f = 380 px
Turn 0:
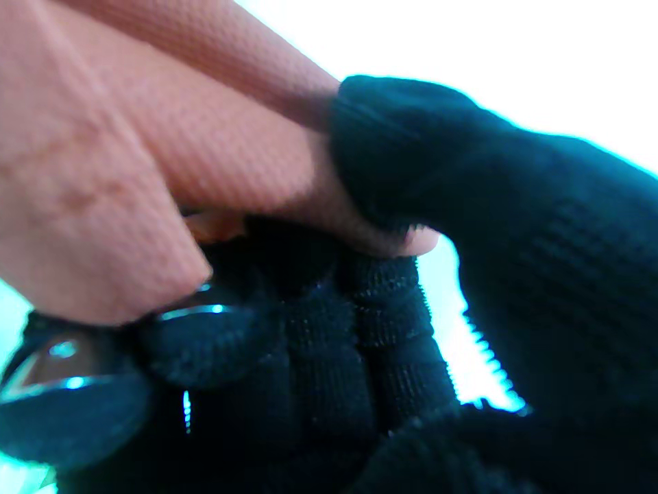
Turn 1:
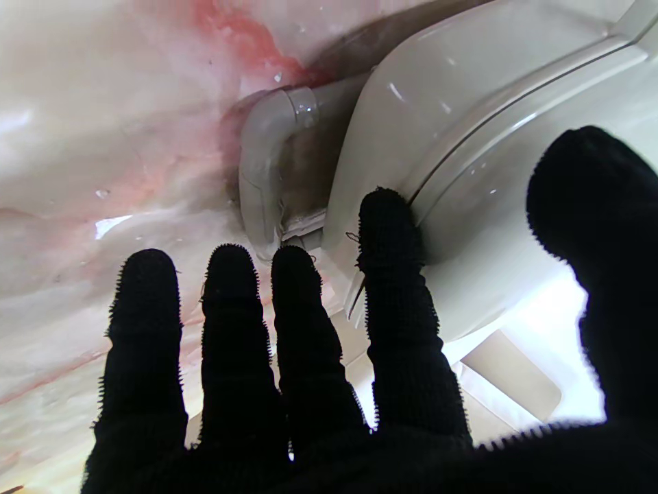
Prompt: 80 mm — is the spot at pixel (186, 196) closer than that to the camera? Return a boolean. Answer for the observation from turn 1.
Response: false

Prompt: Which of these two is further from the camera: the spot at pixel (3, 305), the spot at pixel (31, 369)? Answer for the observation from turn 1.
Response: the spot at pixel (31, 369)

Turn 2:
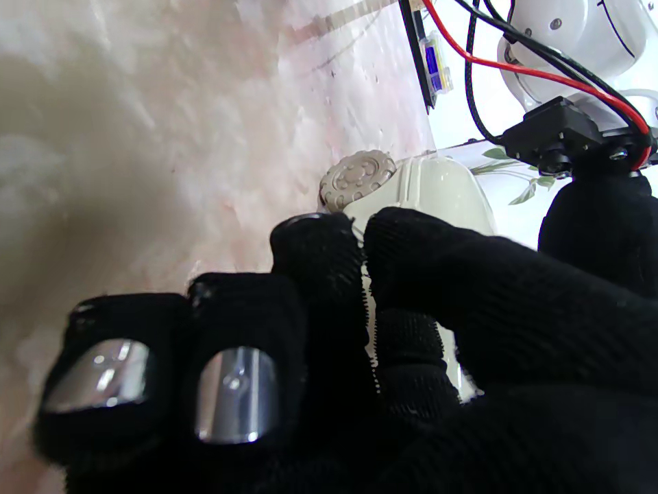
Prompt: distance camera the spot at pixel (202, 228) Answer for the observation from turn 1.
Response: 195 mm

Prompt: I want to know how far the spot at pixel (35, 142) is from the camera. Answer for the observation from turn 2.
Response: 106 mm

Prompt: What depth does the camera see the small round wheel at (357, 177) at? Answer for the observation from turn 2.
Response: 265 mm

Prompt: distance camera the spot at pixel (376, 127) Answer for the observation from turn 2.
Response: 498 mm

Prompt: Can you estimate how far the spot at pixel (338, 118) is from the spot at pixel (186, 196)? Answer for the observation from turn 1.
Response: 79 mm

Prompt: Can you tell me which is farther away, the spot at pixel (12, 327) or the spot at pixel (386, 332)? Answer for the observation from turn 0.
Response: the spot at pixel (12, 327)

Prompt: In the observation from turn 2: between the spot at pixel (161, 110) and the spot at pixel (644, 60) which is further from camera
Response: the spot at pixel (644, 60)

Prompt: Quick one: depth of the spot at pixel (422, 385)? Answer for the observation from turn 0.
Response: 99 mm

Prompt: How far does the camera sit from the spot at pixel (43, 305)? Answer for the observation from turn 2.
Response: 101 mm

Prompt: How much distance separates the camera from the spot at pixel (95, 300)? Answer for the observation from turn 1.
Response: 193 mm

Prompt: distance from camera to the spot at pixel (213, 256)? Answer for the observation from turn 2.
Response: 170 mm

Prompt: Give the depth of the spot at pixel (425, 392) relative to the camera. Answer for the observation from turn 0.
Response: 98 mm

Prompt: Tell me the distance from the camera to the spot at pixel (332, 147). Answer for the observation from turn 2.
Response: 340 mm

